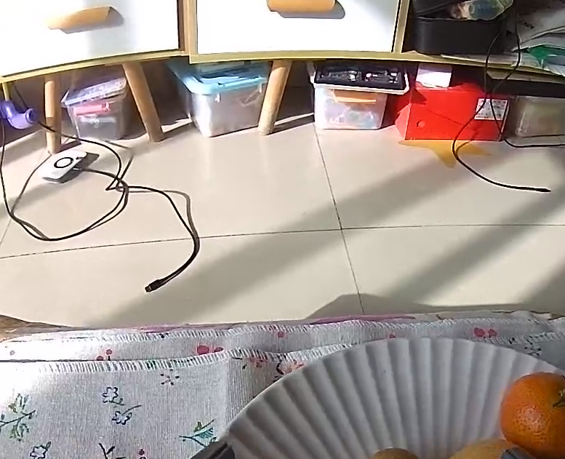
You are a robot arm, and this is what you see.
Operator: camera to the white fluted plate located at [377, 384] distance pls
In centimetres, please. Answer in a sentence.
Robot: The white fluted plate located at [377, 384] sits about 21.7 cm away.
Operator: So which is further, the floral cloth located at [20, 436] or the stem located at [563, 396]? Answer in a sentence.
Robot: I'd go with the floral cloth.
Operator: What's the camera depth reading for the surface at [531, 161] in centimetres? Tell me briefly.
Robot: About 105.2 cm from the camera.
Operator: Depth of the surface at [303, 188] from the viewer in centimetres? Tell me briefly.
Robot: Maybe 95.0 cm.
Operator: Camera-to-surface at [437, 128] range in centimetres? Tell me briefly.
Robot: Depth: 107.2 cm.
